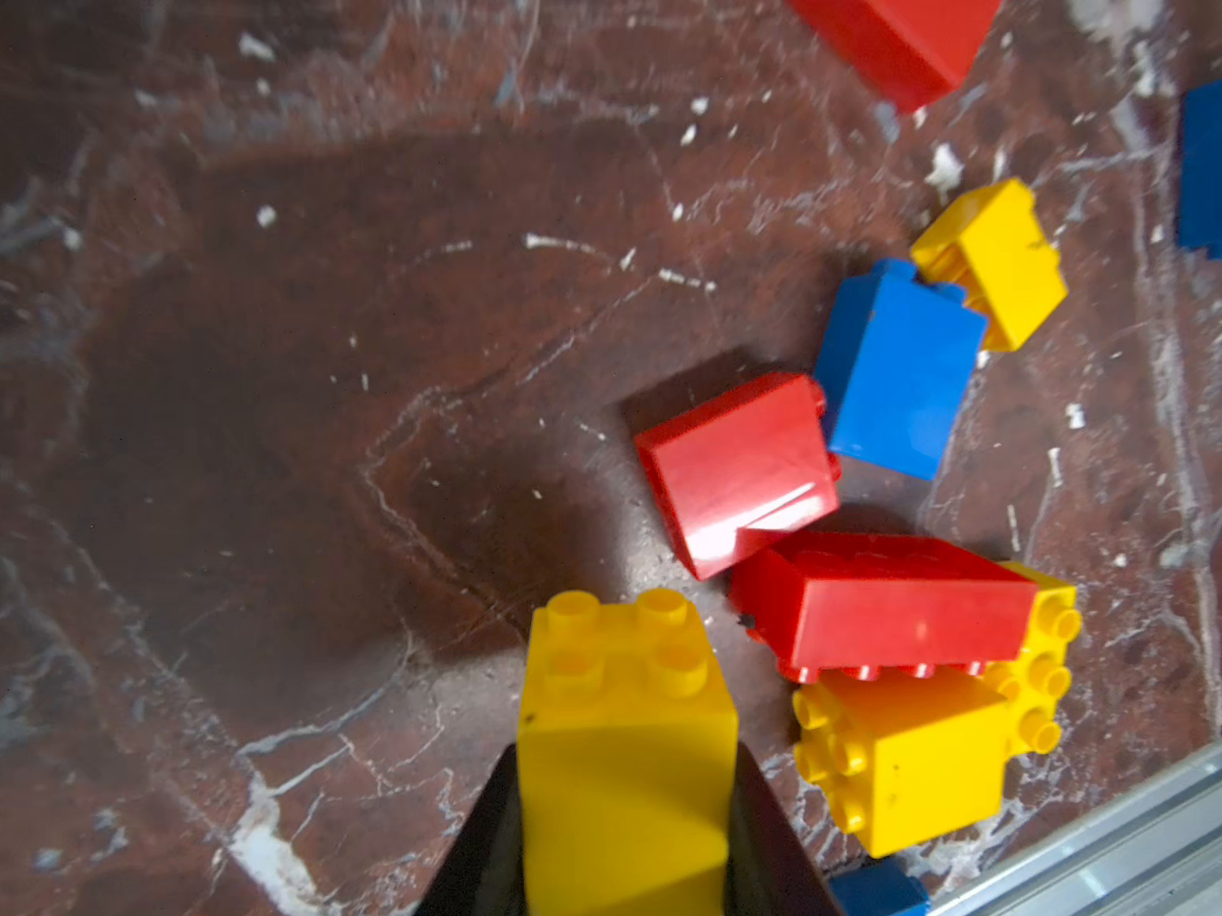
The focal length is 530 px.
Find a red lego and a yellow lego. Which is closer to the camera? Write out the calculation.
Red lego: at (740, 465), depth ≈ 11.6 cm
Yellow lego: at (629, 718), depth ≈ 7.6 cm
Compare the depths: 7.6 < 11.6
Closer to the camera: yellow lego
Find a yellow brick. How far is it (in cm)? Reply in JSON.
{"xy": [903, 741], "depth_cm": 12.4}
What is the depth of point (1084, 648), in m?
0.181
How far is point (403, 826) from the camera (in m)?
0.130
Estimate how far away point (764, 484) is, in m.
0.119
